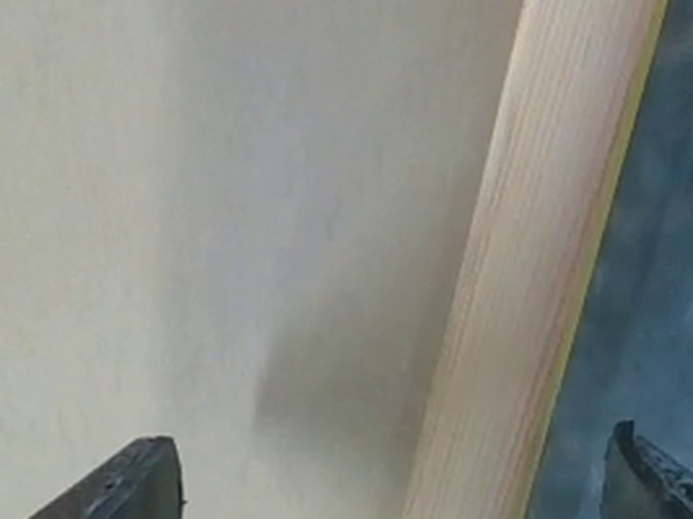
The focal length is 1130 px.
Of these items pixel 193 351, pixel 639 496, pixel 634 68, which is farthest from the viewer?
pixel 193 351

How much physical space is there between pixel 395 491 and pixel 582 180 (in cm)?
5.7

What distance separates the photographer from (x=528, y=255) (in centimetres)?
15.2

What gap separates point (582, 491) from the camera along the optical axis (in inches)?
6.45

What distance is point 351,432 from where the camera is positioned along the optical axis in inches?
6.71

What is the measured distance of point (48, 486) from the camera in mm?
190

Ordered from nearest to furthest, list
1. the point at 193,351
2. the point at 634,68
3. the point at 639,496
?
the point at 639,496 < the point at 634,68 < the point at 193,351

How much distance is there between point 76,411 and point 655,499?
10.3 cm

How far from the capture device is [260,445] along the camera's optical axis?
17.6 cm

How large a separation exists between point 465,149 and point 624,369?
38mm

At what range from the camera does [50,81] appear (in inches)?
6.75

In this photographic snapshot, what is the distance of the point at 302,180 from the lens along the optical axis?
0.164 m

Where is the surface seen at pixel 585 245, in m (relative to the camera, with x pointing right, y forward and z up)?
(0.032, 0.151, 0.002)

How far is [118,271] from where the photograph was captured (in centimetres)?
17.6

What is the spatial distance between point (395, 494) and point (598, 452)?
0.032 metres

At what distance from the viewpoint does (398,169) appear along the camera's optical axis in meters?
0.159

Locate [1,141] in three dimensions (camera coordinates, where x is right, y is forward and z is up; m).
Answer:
(-0.053, 0.176, 0.018)

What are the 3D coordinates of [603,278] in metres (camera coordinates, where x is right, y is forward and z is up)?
(0.036, 0.155, -0.003)

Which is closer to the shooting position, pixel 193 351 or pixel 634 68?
pixel 634 68

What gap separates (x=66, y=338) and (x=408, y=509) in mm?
61
